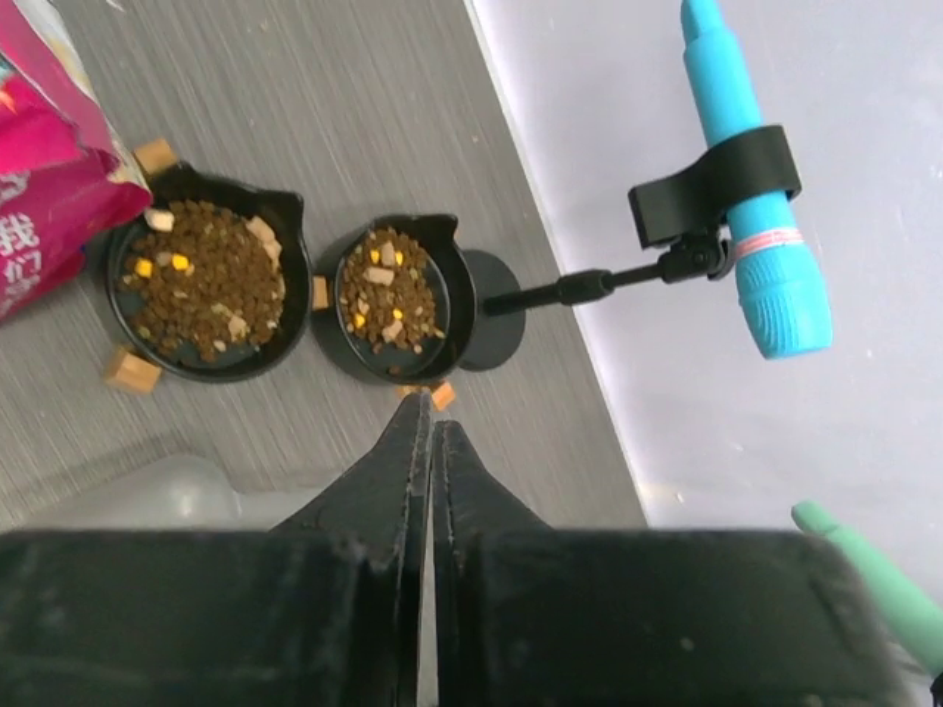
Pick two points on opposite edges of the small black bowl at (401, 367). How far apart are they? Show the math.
Physical size ~ 12.6 cm
Opposite edges: (394, 215), (394, 383)
Apparent size = 383 - 215 = 168 px
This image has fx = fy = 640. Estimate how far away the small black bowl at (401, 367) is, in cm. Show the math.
Depth = focal length * physical size / apparent size = 640 * 12.6 / 168 = 48.0 cm
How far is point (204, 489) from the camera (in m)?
0.419
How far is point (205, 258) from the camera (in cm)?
39.1
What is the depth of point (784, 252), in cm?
35.2
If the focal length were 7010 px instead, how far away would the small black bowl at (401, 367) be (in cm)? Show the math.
Depth = focal length * physical size / apparent size = 7010 * 12.6 / 168 = 525.8 cm
